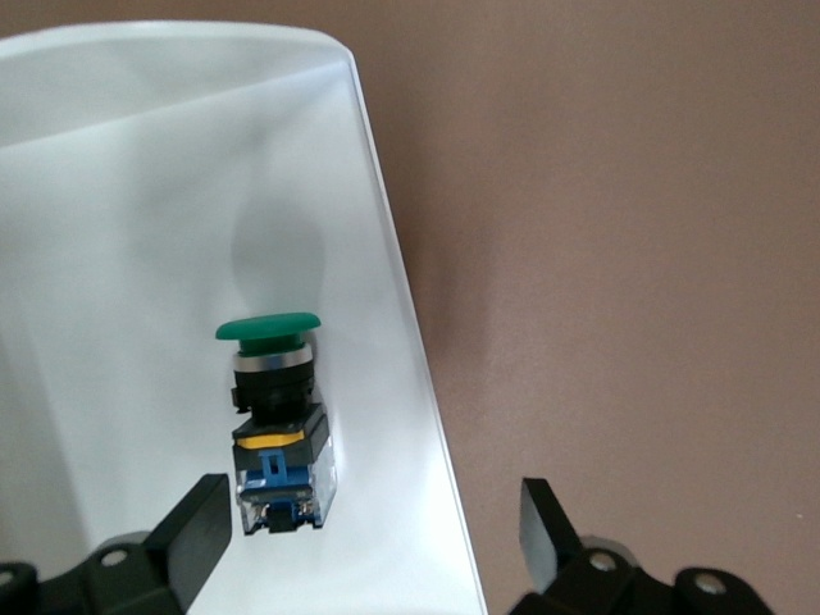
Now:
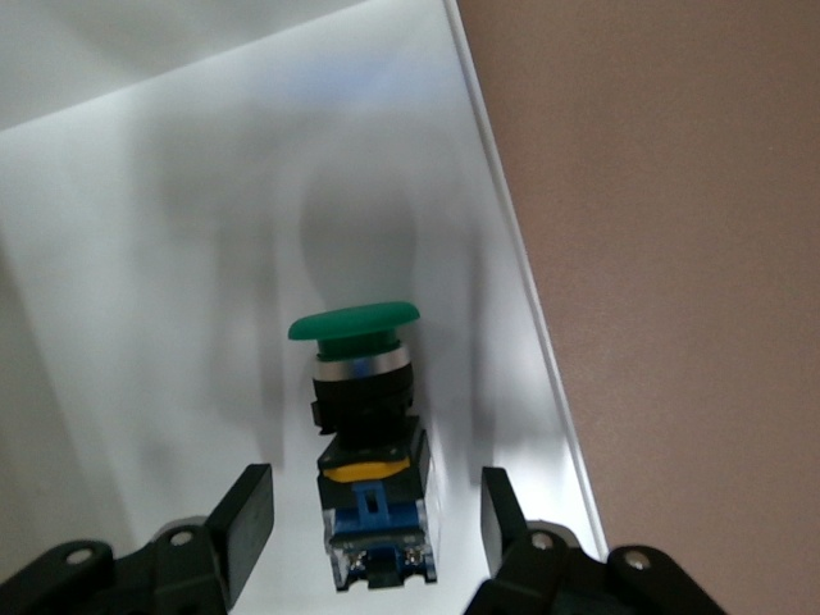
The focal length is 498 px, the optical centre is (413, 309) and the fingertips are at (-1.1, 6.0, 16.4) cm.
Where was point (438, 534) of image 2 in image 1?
[331, 494]
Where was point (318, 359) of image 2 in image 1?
[238, 355]
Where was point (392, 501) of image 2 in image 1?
[290, 465]
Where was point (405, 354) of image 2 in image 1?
[308, 352]
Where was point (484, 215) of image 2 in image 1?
[375, 245]
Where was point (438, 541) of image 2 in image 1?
[330, 498]
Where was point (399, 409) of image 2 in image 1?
[300, 395]
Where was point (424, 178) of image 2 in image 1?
[330, 212]
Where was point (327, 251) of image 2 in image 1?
[253, 266]
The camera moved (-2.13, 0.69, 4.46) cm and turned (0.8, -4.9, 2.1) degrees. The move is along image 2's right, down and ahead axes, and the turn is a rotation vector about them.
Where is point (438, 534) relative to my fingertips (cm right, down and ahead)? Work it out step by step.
Same point in image 1: (331, 494)
Lens distortion: small
With the camera's turn undone = (331, 494) rotated by (-0.8, 4.9, -2.1) degrees = (381, 502)
Disparity in x = 381 - 438 = -57 px
Pixels from centre = 381 - 413 = -32 px
Depth = (focal length * move right - pixels from centre * move ahead) / disparity = (498 * (-2.13) - (-32) * 4.46) / (-57) = (-1060.74 - (-142.72)) / (-57) = -918.02 / (-57) = 16.1 cm
Right of the camera = (x - centre x) * depth / focal length = (438 - 413) * 16.1 / 498 = 0.8 cm
Down from the camera = (y - centre y) * depth / focal length = (534 - 309) * 16.1 / 498 = 7.3 cm
Offset = (right, down, depth) - fingertips = (0.8, 7.3, 16.1) - (-1.1, 6.0, 16.4) = (1.9, 1.3, -0.3) cm
Would closing now pinch that exact spot? maybe
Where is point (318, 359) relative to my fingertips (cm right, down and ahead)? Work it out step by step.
Same point in image 1: (238, 355)
Lens distortion: small
With the camera's turn undone = (238, 355) rotated by (-0.8, 4.9, -2.1) degrees = (286, 366)
Disparity in x = 286 - 318 = -32 px
Pixels from centre = 286 - 413 = -127 px
Depth = (focal length * move right - pixels from centre * move ahead) / disparity = (498 * (-2.13) - (-127) * 4.46) / (-32) = (-1060.74 - (-566.42)) / (-32) = -494.32 / (-32) = 15.4 cm
Right of the camera = (x - centre x) * depth / focal length = (318 - 413) * 15.4 / 498 = -2.9 cm
Down from the camera = (y - centre y) * depth / focal length = (359 - 309) * 15.4 / 498 = 1.5 cm
Offset = (right, down, depth) - fingertips = (-2.9, 1.5, 15.4) - (-1.1, 6.0, 16.4) = (-1.8, -4.5, -1.0) cm
Would closing now pinch that exact spot? no
